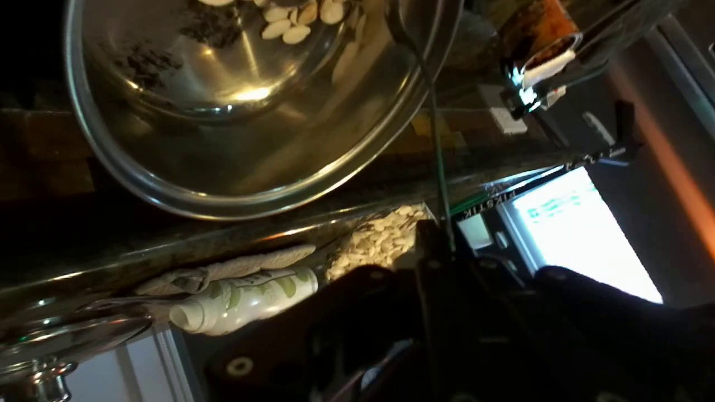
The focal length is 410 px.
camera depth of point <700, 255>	199 cm
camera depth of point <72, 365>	35 cm
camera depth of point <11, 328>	27 cm
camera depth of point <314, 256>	52 cm
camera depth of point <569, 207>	275 cm
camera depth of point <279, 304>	45 cm
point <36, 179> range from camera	33 cm
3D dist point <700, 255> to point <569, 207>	83 cm
